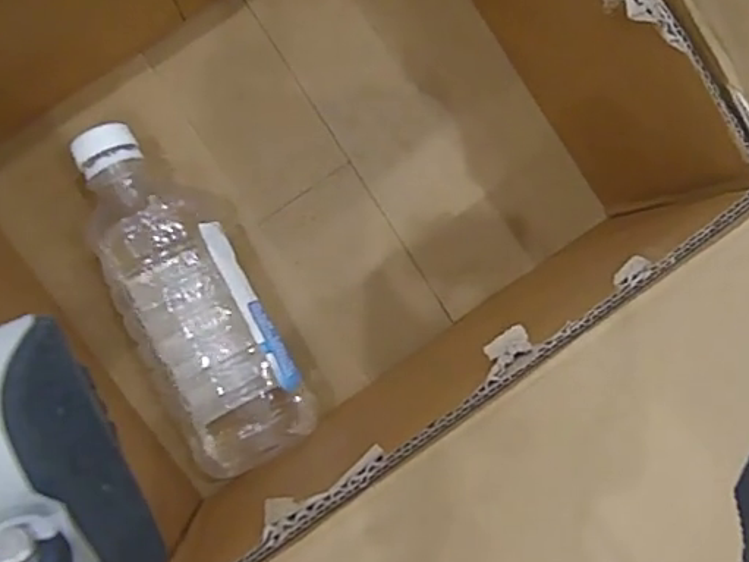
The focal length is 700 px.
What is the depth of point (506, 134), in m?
0.403
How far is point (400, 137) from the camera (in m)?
0.396
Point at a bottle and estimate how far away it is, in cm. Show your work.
Location: (216, 355)
Edge pixels: (125, 321), (238, 263)
Apparent size = sqrt((238 - 125)^2 + (321 - 263)^2) = 127 px
Real size ≈ 6.3 cm
Depth = focal length * real size / apparent size = 700 * 6.3 / 127 = 34.7 cm
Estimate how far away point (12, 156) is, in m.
0.372
